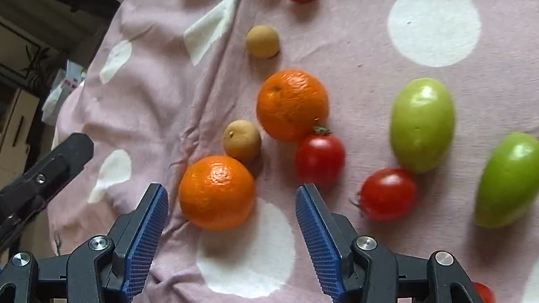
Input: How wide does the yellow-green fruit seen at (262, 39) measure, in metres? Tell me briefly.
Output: Probably around 0.025 m.
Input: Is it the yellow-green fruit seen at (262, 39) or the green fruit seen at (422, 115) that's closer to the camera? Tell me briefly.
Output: Looks like the green fruit.
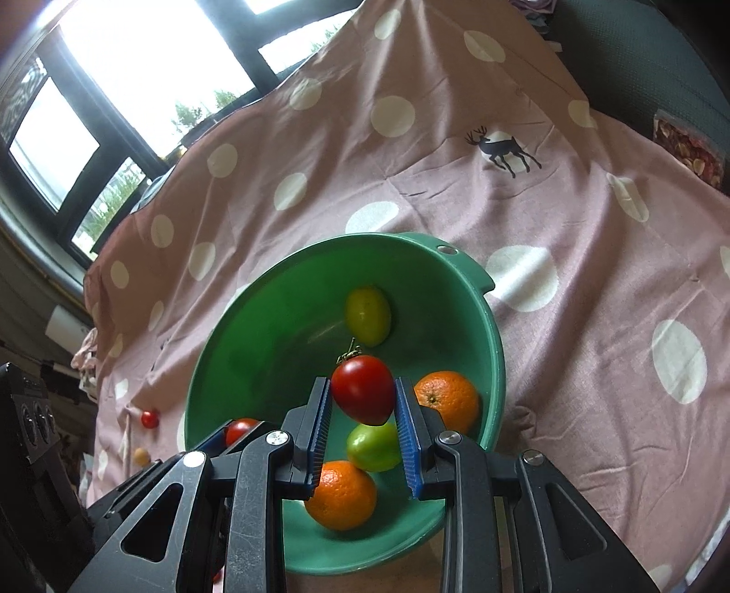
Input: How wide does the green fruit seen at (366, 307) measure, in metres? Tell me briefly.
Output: Probably around 0.035 m.
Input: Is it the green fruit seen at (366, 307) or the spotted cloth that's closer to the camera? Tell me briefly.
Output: Looks like the green fruit.
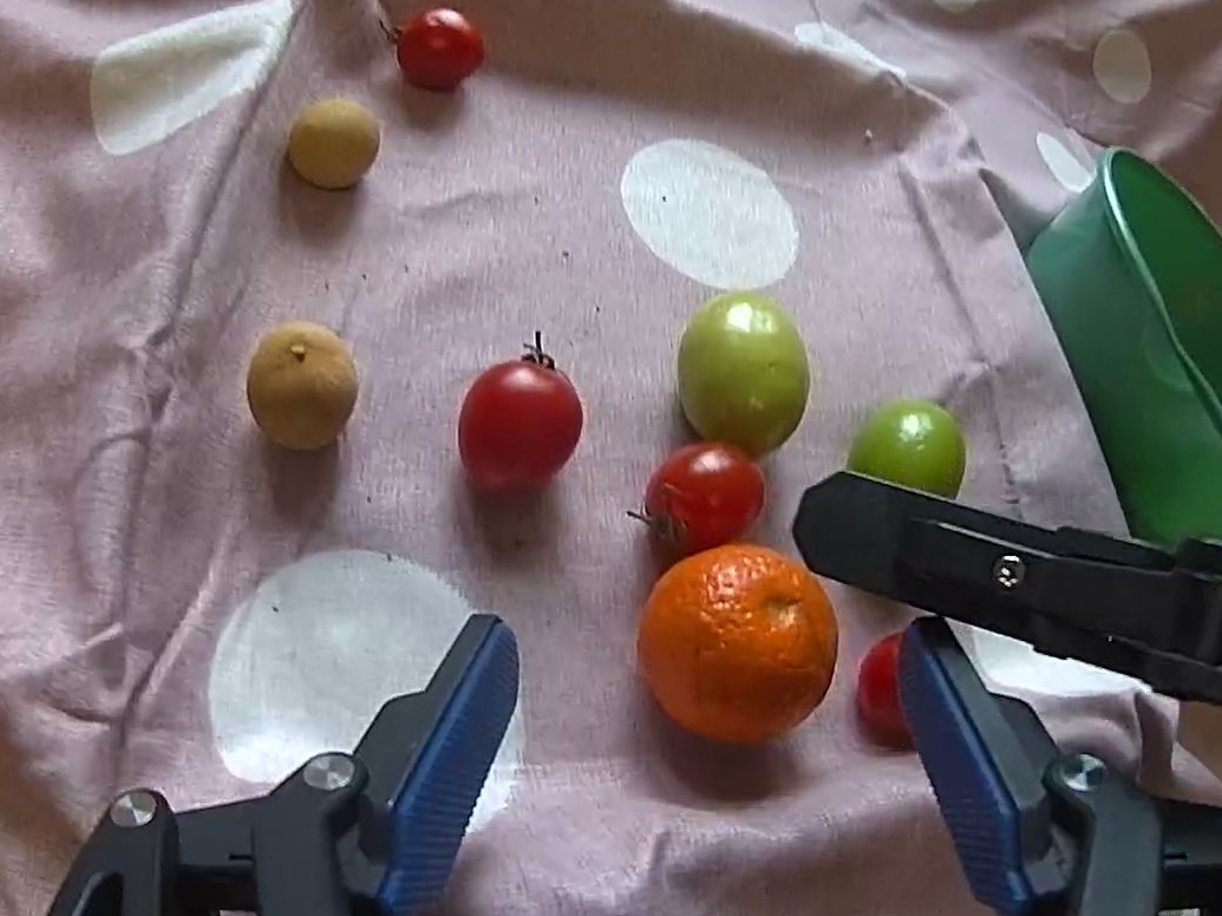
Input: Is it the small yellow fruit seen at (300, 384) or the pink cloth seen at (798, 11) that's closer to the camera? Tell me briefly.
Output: Looks like the small yellow fruit.
